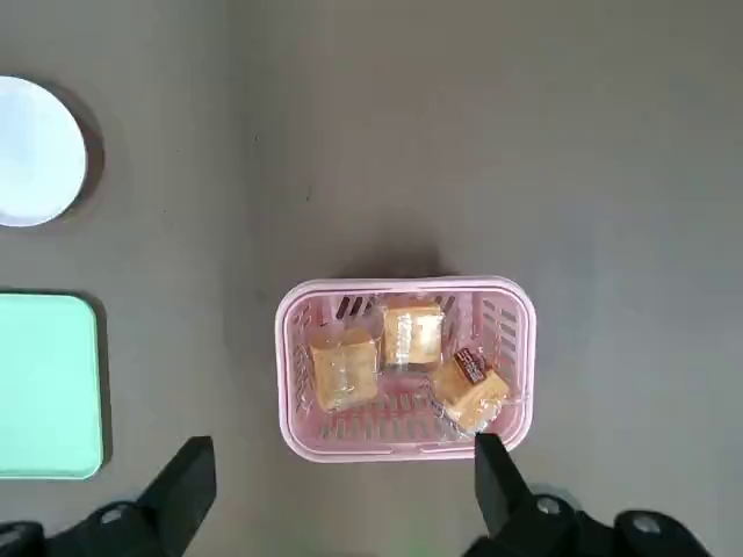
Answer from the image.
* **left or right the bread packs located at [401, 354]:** right
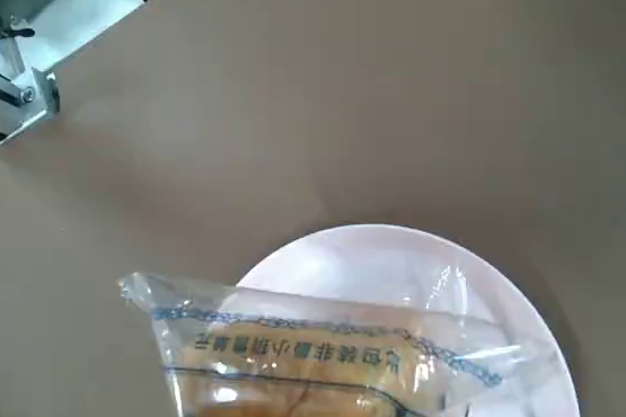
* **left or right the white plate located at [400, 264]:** right
